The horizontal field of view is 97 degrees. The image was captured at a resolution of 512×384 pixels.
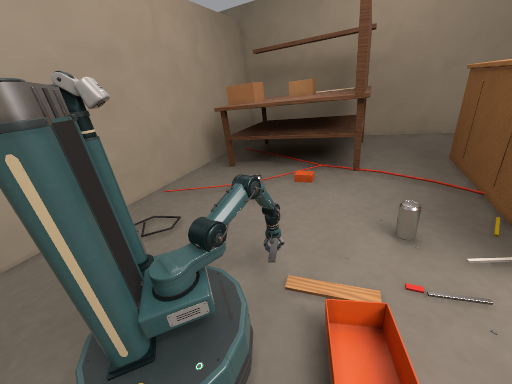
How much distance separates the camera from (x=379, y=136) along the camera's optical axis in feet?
11.766

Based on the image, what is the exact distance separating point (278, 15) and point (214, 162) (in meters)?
2.538

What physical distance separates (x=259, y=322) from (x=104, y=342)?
587 millimetres

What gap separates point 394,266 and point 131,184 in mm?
2311

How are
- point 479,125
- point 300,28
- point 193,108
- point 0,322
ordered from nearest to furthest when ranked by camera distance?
point 0,322
point 479,125
point 193,108
point 300,28

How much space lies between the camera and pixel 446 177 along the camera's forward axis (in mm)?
1998

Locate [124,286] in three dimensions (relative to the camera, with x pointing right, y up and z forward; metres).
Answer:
(-0.342, -0.246, 0.586)

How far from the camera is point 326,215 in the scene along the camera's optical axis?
1.667m

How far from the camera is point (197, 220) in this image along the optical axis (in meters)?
0.738

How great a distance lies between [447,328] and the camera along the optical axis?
2.796 feet

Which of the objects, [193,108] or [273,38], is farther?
[273,38]

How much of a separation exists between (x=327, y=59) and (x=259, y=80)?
3.929 feet

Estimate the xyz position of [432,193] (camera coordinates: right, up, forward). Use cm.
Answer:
(139.1, -1.2, 177.5)

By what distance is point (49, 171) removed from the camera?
413 mm

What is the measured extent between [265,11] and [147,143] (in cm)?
295.0

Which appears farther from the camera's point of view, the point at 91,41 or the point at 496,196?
the point at 91,41

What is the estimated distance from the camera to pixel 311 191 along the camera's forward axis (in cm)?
206.5

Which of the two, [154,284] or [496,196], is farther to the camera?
[496,196]

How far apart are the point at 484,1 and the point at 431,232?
3.209 metres

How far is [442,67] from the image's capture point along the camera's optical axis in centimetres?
301.1

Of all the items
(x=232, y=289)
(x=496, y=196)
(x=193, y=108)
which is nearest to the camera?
(x=232, y=289)

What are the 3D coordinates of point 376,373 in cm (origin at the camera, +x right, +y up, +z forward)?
(39.9, -60.1, 74.6)

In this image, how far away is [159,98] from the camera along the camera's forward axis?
249.9 cm
